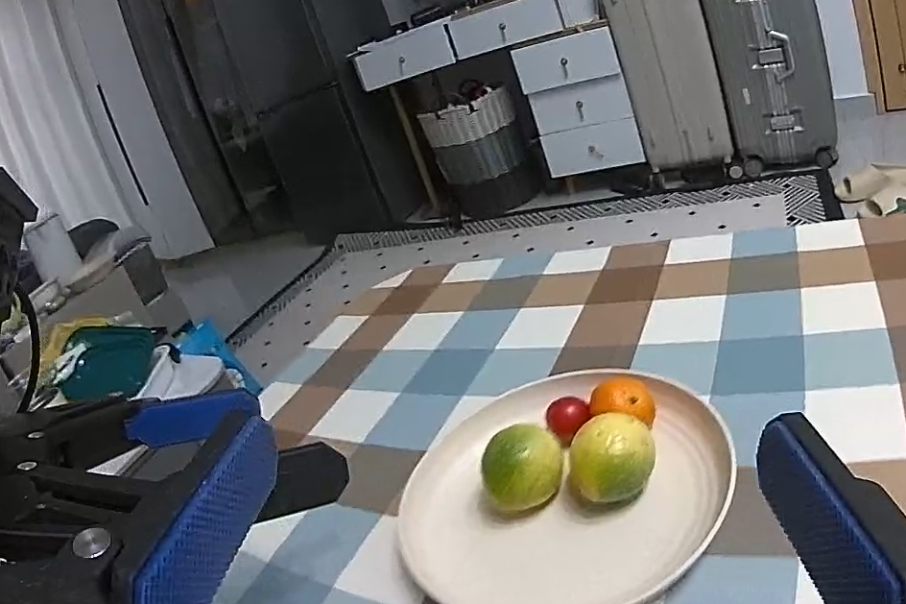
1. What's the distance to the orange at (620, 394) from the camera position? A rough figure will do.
35 centimetres
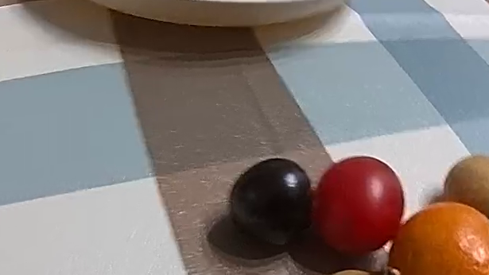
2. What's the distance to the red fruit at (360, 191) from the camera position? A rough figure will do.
14 centimetres
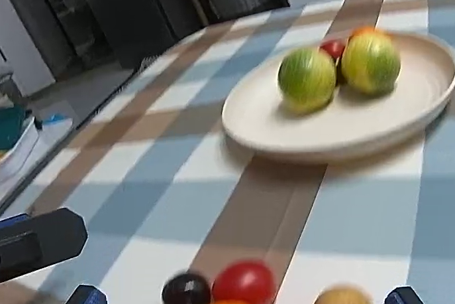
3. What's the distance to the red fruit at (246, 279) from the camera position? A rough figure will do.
19 centimetres
